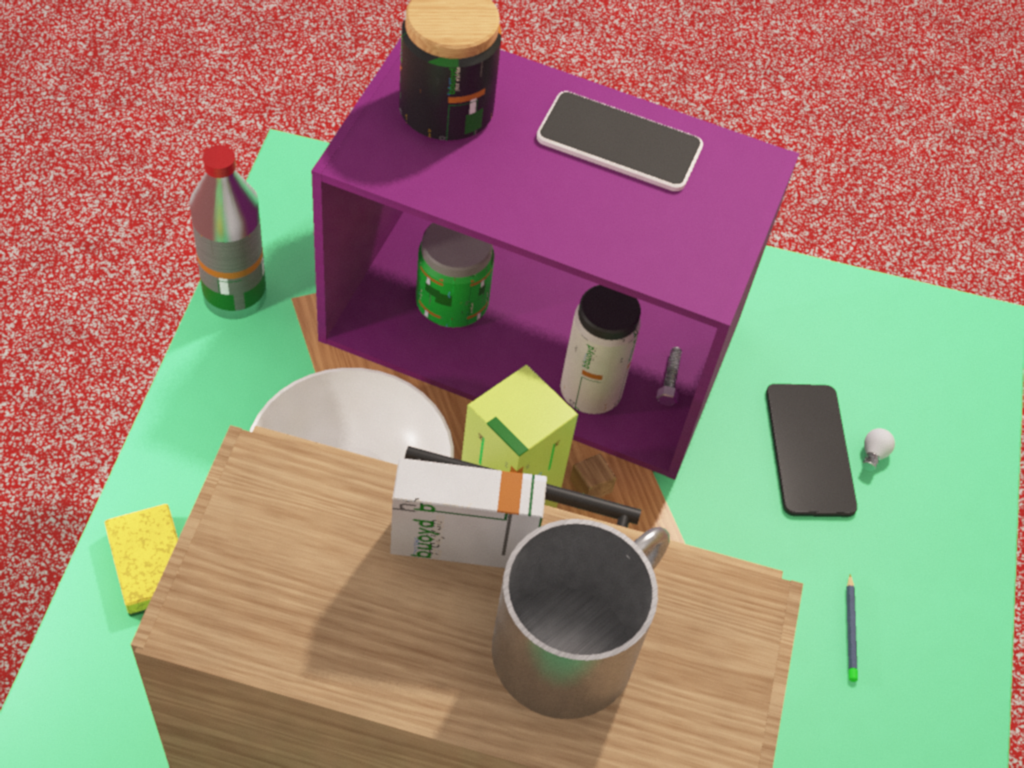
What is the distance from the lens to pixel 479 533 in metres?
0.885

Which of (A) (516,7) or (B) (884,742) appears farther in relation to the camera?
(A) (516,7)

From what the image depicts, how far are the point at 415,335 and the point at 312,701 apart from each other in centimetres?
69.3

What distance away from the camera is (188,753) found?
0.997 metres

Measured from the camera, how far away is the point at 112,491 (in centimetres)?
139.1

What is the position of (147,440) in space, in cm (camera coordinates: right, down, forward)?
(-35.7, 5.5, 142.6)

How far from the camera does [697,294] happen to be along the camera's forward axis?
125.3cm

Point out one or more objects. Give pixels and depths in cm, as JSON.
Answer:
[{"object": "phone", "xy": [810, 451], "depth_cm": 147.5}, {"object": "jar", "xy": [453, 276], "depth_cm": 144.8}]

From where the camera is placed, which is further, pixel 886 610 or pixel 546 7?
pixel 546 7

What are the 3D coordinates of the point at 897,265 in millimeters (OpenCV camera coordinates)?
(676, -208, 2553)

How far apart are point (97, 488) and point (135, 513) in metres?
0.864

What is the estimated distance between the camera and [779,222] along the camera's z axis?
258.5 cm

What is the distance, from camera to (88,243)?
2427mm

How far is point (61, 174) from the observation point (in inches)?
98.63

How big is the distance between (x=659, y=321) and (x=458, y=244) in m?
0.241

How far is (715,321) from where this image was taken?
1.240 meters

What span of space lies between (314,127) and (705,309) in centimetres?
152.1

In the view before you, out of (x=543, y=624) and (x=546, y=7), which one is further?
(x=546, y=7)
